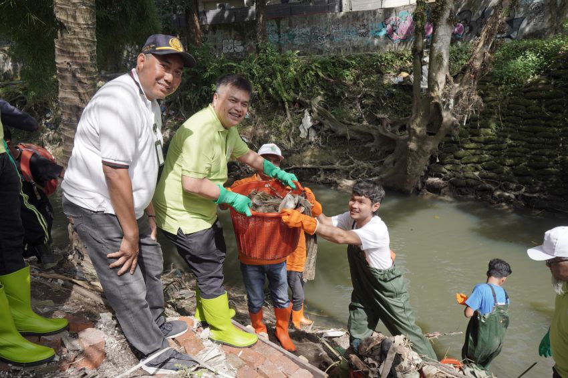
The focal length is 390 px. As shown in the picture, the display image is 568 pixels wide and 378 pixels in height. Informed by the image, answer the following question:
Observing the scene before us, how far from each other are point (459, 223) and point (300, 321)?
206 inches

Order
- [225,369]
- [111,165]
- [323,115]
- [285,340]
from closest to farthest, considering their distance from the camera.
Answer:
[111,165], [225,369], [285,340], [323,115]

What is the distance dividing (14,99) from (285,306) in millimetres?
17034

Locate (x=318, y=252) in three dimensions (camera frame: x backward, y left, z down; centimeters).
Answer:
(-702, -62, 115)

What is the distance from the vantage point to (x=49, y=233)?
170 inches

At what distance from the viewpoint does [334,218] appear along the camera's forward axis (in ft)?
11.8

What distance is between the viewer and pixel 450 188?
32.6 feet

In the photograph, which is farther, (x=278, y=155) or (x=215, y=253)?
(x=278, y=155)

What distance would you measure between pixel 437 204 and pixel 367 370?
738 centimetres

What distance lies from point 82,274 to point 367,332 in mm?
2787

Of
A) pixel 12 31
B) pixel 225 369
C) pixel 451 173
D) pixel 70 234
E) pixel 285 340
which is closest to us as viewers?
pixel 225 369

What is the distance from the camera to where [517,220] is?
27.3 feet

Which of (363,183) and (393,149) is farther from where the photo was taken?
(393,149)

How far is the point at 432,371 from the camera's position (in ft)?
9.07

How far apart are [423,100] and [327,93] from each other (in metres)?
3.97

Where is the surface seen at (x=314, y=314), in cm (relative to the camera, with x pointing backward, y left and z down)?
(-525, -41, 169)

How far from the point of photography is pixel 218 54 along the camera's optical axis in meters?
16.2

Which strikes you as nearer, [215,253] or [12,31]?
[215,253]

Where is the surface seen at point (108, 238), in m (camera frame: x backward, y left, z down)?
(-2.28, 1.03, 0.29)

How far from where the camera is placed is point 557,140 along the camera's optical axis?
868 cm

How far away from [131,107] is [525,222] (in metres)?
8.59

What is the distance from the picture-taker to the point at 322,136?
475 inches

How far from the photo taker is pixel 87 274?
4008 mm
